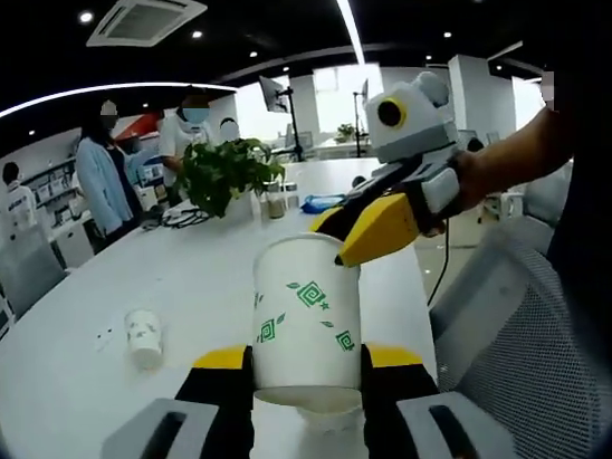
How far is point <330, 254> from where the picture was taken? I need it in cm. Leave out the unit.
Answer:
13.0
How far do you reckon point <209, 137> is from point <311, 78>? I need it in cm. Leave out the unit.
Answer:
469.5
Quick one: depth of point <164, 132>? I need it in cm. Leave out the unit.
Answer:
134.1
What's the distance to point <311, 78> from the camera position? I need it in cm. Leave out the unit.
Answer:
505.3
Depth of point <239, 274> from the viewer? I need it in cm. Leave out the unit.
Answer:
51.4
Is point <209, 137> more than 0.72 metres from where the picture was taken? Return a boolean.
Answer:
True
